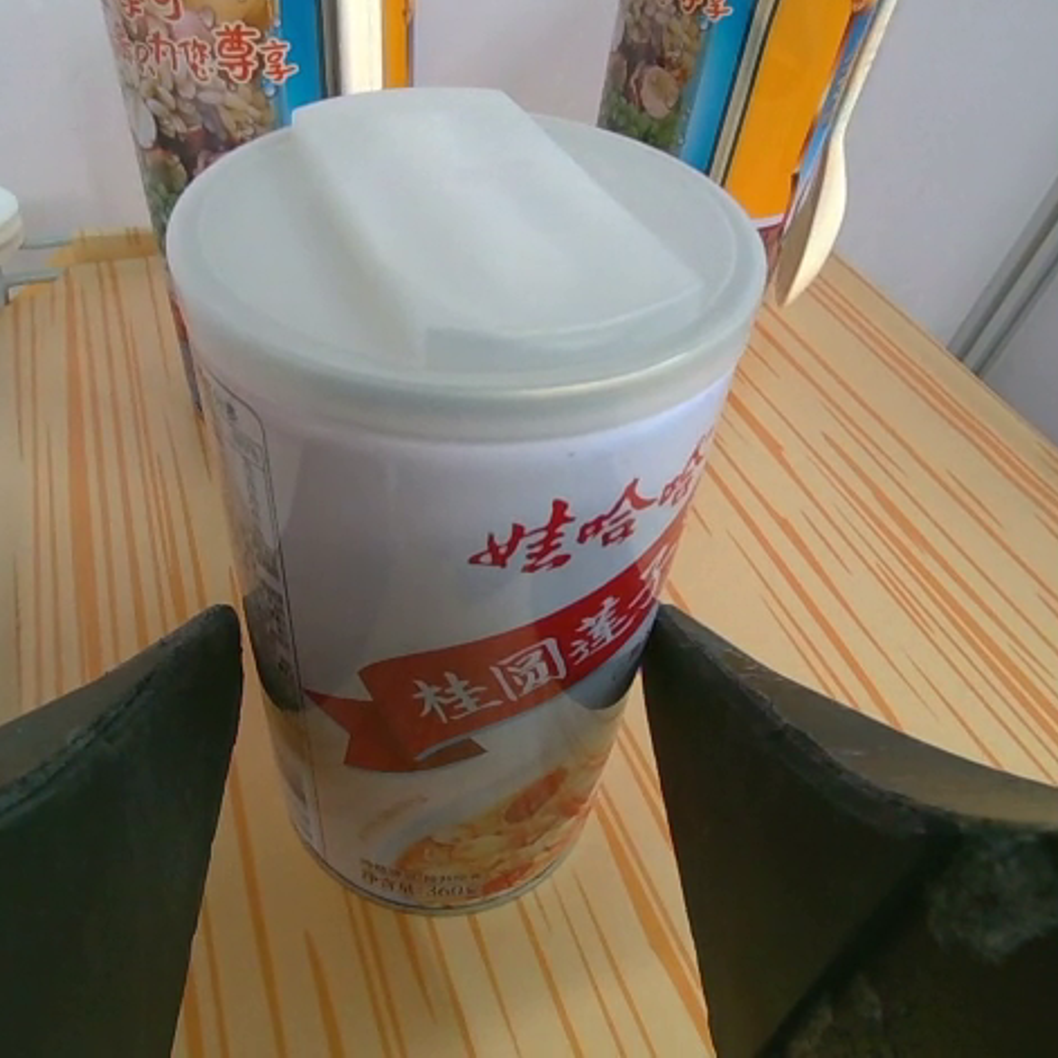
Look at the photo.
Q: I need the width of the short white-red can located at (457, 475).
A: 54 millimetres
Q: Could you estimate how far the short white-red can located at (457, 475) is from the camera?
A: 80 millimetres
